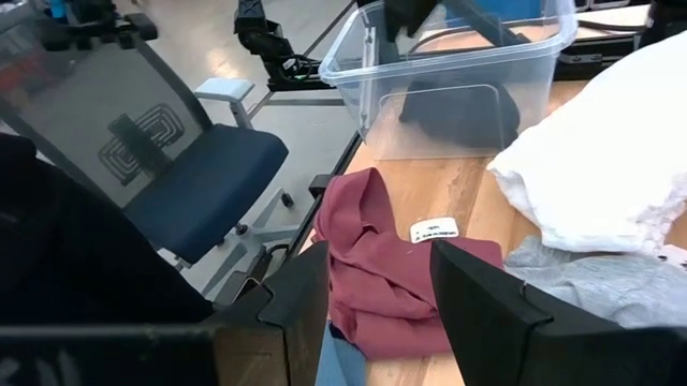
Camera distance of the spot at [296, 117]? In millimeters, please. Roughly 2315 millimeters.
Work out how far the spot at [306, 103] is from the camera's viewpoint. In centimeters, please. It's roughly 242.2 centimeters from the lens.
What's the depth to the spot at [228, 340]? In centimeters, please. It's 3.8 centimeters away.
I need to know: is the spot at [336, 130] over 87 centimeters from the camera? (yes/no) yes
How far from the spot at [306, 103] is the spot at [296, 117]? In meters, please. Roughly 0.171 meters.
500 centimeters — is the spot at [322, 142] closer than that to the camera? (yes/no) yes
